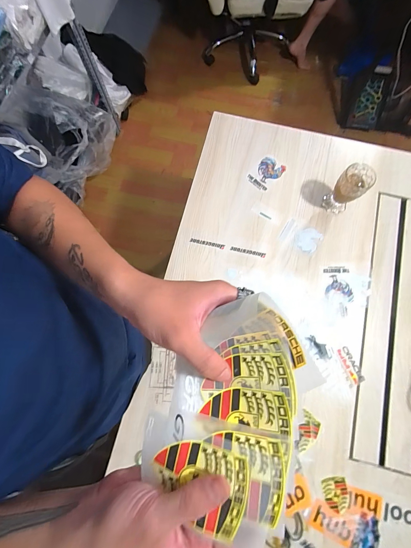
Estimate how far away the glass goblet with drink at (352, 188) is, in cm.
66.9
